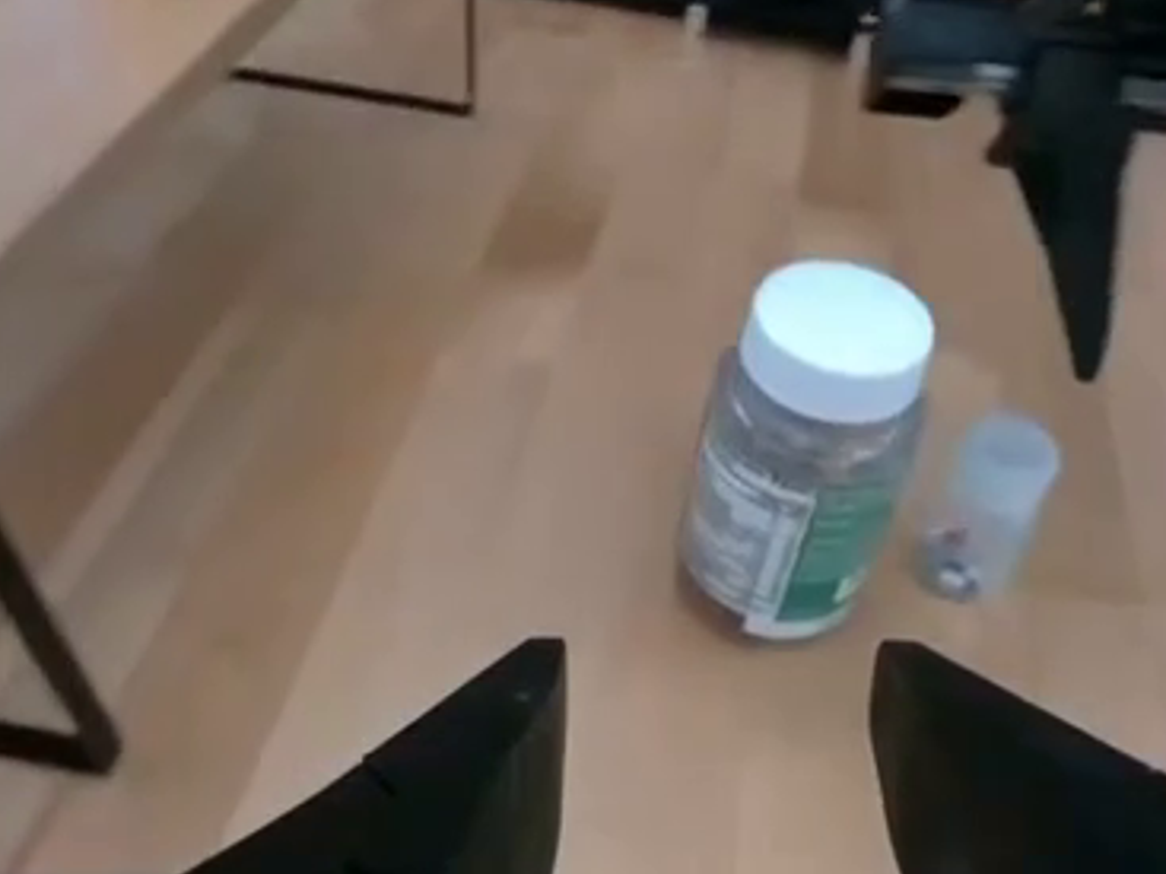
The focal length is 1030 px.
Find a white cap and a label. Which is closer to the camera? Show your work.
White cap: pixel (840, 335), depth ≈ 26.9 cm
Label: pixel (783, 541), depth ≈ 29.9 cm
Comparison: 26.9 < 29.9
Answer: white cap
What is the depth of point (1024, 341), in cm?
46.6
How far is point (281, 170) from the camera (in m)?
0.497
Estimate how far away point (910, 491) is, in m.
0.396
